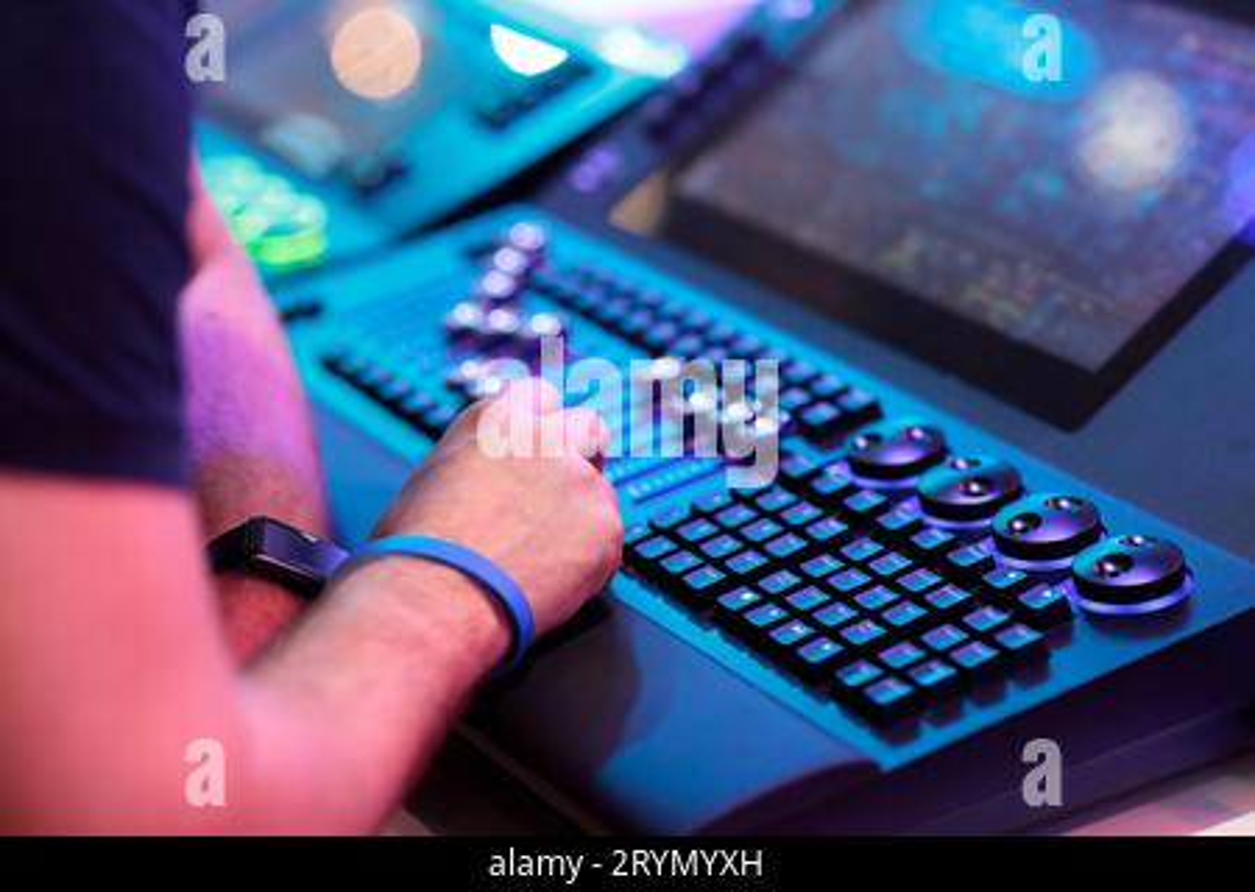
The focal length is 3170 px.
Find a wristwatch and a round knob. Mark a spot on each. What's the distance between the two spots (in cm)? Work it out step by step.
Wristwatch: pixel (277, 556), depth ≈ 139.3 cm
Round knob: pixel (1130, 575), depth ≈ 133.8 cm
Difference across the image ≈ 36.6 cm
Depth difference = 139.3 − 133.8 = 5.5 cm
Distance = √(difference across the image² + depth difference²) = √(36.6² + 5.5²) = 37.0 cm
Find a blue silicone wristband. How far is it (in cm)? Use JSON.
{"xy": [469, 570], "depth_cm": 132.3}
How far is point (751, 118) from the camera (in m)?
1.751
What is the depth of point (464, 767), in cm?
137.9
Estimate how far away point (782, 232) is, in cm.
167.8
